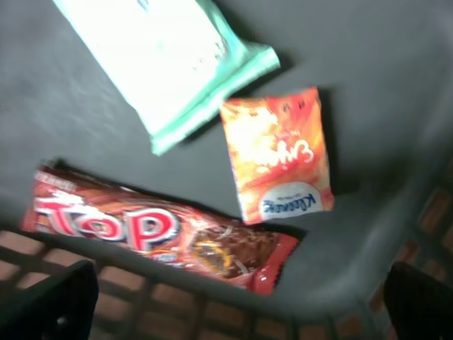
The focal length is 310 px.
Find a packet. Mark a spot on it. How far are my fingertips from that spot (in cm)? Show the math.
Where the fingertips would meet: at (234, 279), depth ≈ 9.5 cm
Packet: at (272, 126), depth ≈ 16.7 cm
Forward = object depth − fingertip depth = 16.7 − 9.5 = 7.2 cm
Right of the fingertips ≈ 2.0 cm
Down from the fingertips ≈ -5.8 cm
Straight-line distance = √(forward² + right² + down²) = √(7.2² + 2.0² + (-5.8)²) = 9.5 cm
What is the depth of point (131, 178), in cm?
20.7
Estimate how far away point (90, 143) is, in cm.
20.2
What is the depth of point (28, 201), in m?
0.213
